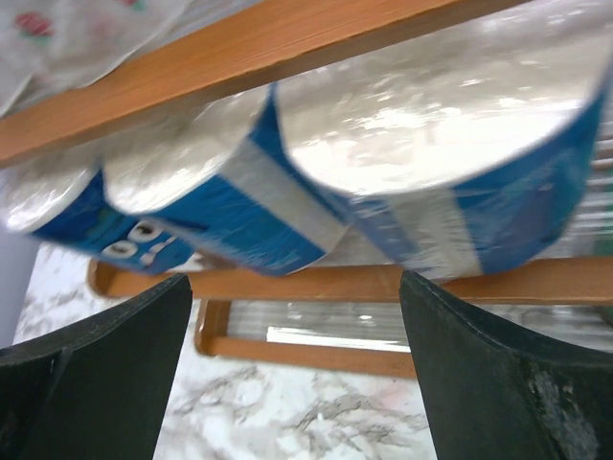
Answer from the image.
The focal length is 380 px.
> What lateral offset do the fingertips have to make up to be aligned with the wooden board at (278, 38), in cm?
About 0.2 cm to the left, I think.
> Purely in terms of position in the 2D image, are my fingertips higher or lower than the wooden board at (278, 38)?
In the 2D image, the fingertips appear lower than the wooden board at (278, 38).
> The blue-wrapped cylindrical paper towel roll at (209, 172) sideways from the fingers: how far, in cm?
Roughly 3.3 cm to the left for the blue-wrapped cylindrical paper towel roll at (209, 172).
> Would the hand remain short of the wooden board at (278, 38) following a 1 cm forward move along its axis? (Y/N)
Y
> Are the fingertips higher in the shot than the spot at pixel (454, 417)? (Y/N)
Y.
